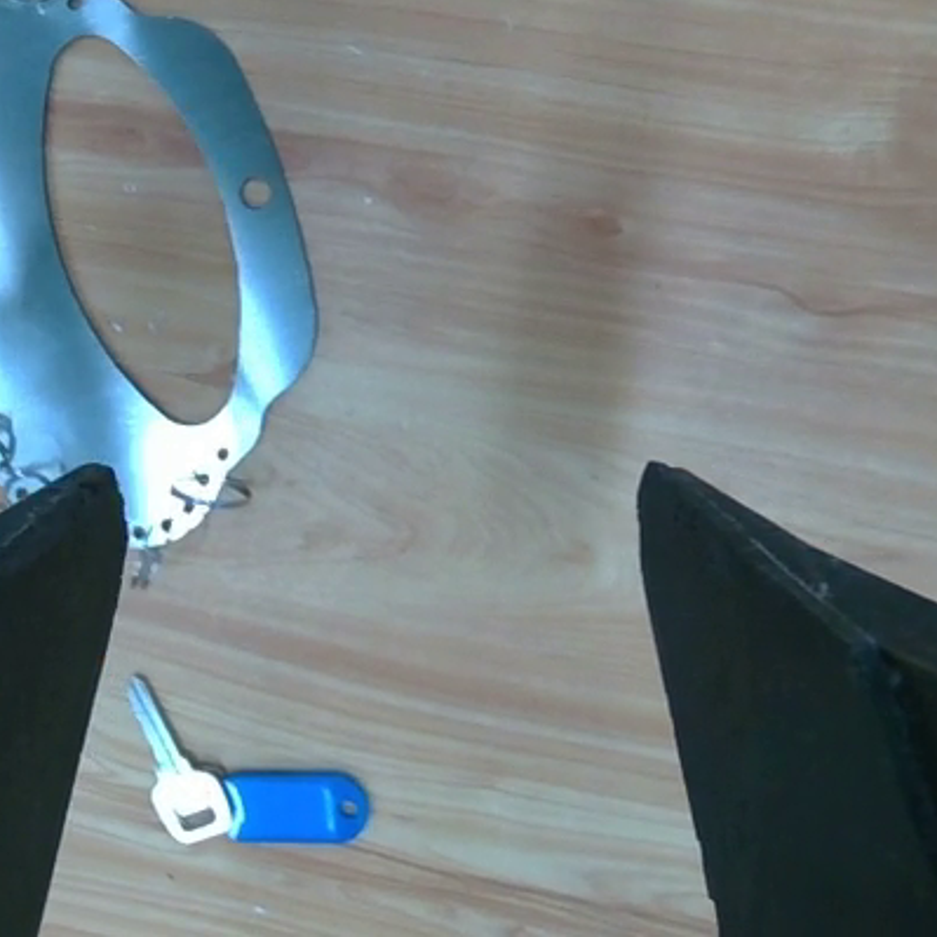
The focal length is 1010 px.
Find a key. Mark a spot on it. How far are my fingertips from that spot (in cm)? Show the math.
Where the fingertips would meet: at (341, 489), depth ~ 14.9 cm
Key: at (189, 794), depth ~ 30.3 cm
Ahead = object depth - fingertip depth = 30.3 - 14.9 = 15.4 cm
Right of the fingertips ~ -5.2 cm
Down from the fingertips ~ 11.1 cm
Total distance = sqrt(ahead**2 + right**2 + down**2) = sqrt(15.4**2 + (-5.2)**2 + 11.1**2) = 19.7 cm
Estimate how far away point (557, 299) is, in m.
0.271
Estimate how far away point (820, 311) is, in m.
0.260
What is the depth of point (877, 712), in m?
0.074
